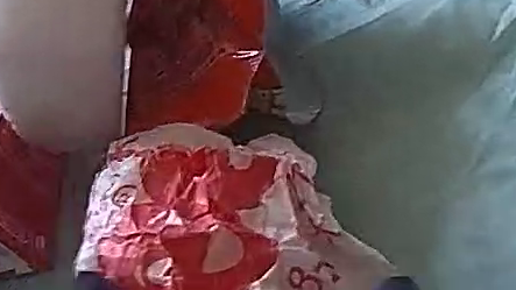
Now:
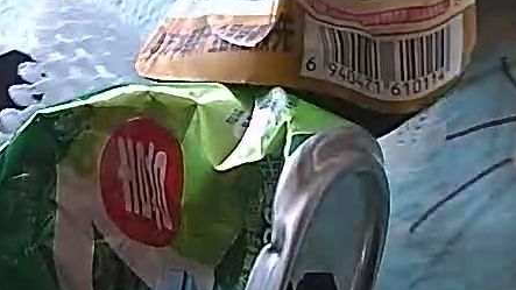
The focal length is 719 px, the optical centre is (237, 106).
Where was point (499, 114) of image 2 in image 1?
out of view
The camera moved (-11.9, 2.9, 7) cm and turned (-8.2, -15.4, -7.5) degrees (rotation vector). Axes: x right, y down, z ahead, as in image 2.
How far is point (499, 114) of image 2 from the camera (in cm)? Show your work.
In image 1: out of view, so can't triangulate
Depth ~ 16.2 cm
